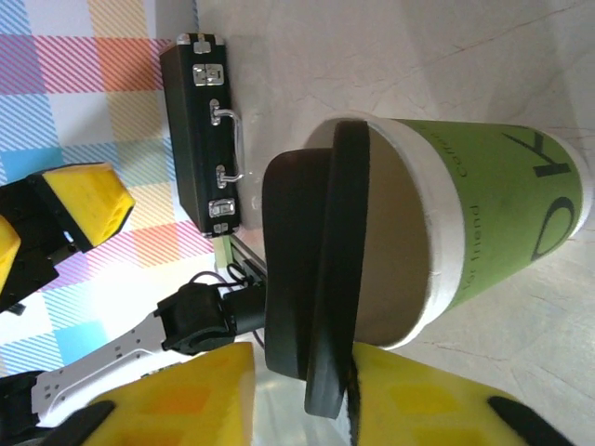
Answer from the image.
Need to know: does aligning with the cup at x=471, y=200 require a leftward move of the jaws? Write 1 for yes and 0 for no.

0

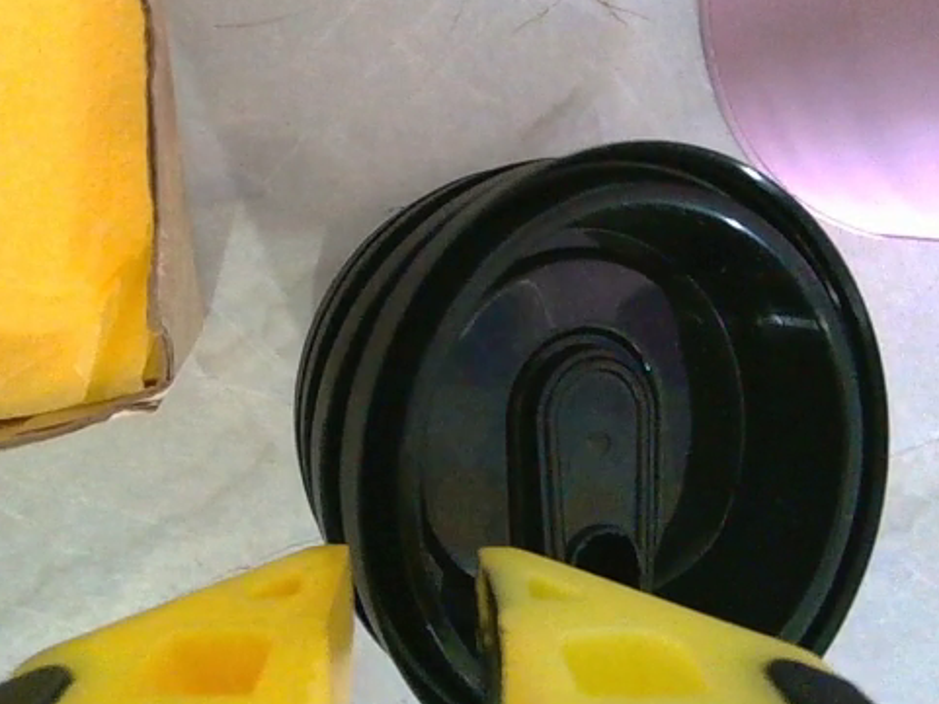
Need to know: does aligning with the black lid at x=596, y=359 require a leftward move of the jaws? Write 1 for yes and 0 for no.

0

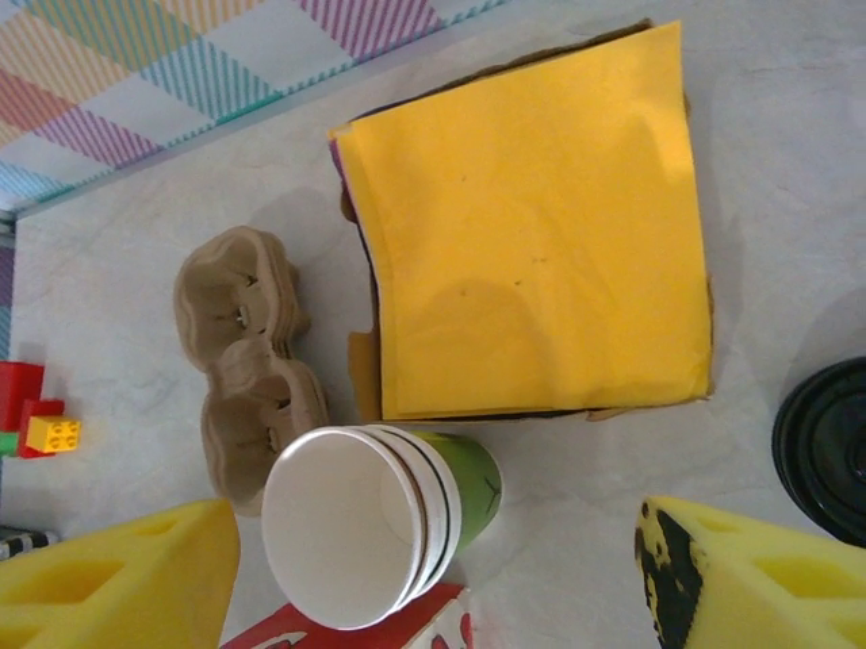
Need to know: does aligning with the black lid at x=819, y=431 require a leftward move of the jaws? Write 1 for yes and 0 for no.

0

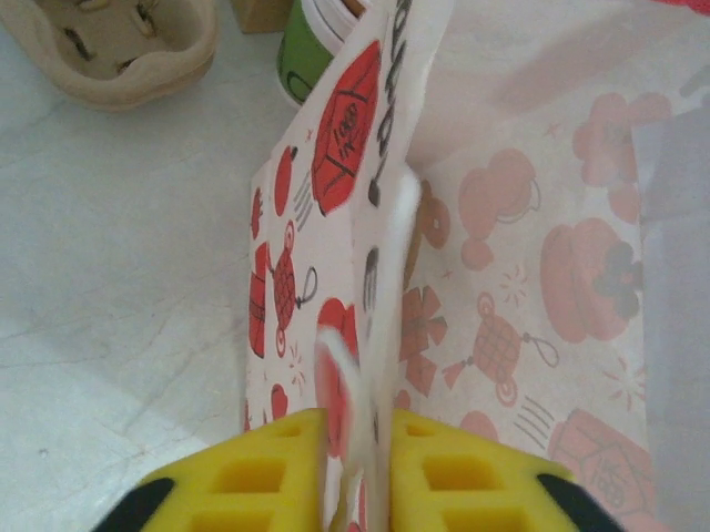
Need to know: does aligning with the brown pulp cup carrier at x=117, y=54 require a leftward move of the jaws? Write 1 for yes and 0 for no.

1

